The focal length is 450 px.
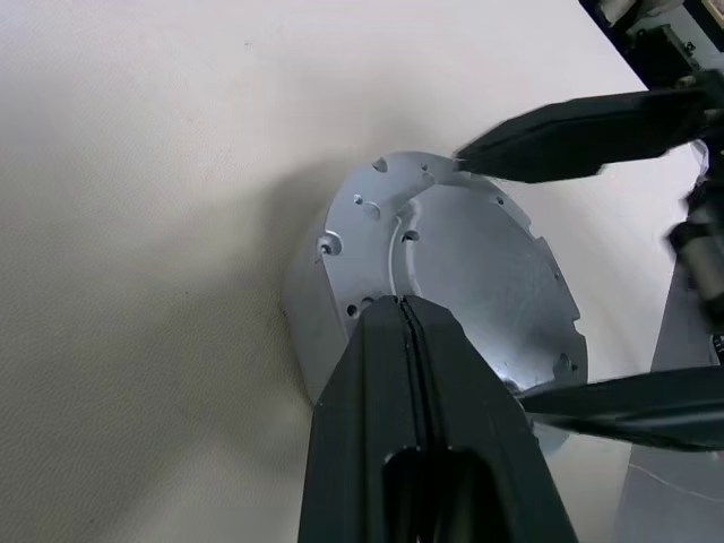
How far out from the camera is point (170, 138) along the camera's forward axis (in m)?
0.14

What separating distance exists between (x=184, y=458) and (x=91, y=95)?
0.11 m

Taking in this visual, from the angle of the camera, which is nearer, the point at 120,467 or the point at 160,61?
the point at 120,467

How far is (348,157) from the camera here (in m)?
0.18

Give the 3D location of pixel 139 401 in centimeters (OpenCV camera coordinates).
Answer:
(-5.5, 3.2, 10.8)

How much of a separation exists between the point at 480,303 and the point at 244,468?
76mm

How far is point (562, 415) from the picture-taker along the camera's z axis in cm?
9.7

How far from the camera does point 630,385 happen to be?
9.8 centimetres

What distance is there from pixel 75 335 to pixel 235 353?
0.129 feet

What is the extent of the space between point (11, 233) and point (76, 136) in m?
0.03

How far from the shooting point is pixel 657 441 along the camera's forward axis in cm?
9.5

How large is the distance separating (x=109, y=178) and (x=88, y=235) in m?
0.02

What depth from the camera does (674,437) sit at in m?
0.09

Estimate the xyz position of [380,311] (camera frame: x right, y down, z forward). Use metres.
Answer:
(0.003, 0.008, 0.091)

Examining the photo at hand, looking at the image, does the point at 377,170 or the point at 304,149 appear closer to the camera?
the point at 377,170

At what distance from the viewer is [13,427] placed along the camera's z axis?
93 millimetres

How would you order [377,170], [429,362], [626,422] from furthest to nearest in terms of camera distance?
[377,170] → [626,422] → [429,362]

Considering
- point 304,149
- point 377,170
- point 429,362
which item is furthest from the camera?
point 304,149

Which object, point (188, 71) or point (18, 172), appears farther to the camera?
point (188, 71)

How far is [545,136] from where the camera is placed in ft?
0.42

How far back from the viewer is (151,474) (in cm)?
10.3

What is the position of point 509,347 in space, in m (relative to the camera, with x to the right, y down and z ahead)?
(0.040, 0.021, 0.121)
